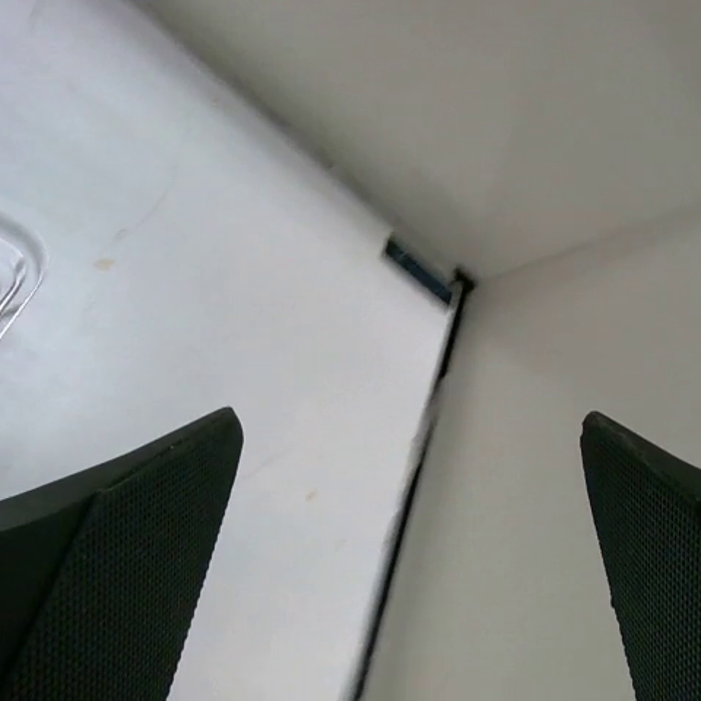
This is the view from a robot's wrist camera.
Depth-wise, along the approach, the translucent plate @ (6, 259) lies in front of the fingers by 7.9 inches.
